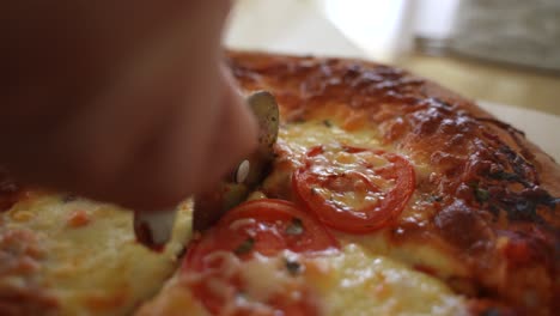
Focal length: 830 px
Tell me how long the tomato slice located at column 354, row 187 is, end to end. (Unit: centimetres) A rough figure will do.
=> 5
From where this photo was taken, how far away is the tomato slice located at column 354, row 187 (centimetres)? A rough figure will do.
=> 36
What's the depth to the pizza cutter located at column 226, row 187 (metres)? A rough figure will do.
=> 0.35
